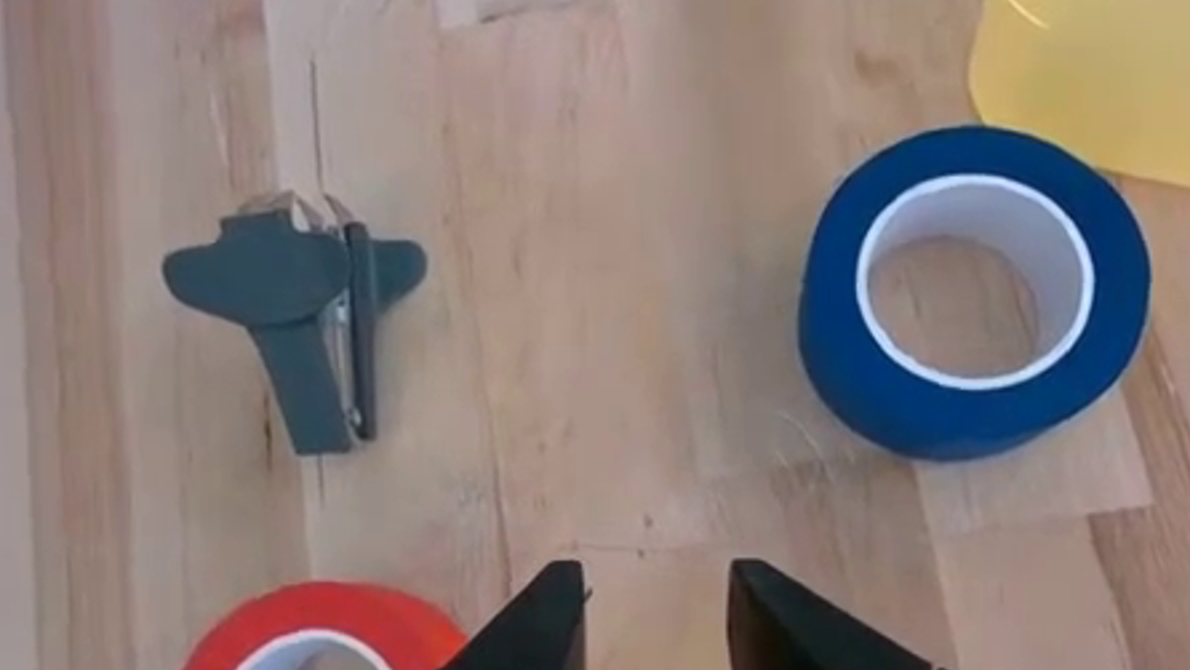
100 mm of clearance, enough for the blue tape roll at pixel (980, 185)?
yes
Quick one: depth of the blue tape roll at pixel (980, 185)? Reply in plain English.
It's about 163 mm away.
